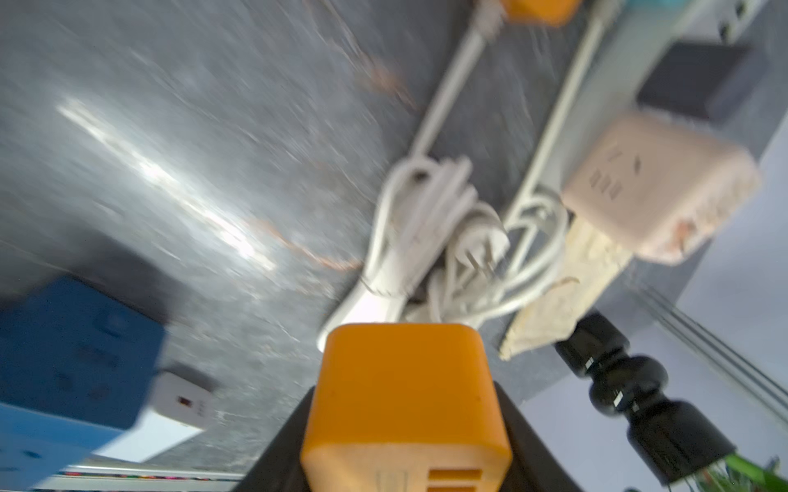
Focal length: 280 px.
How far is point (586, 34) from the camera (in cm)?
15.8
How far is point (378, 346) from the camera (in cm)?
7.5
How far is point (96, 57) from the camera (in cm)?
10.1
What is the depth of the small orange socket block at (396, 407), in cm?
6.7
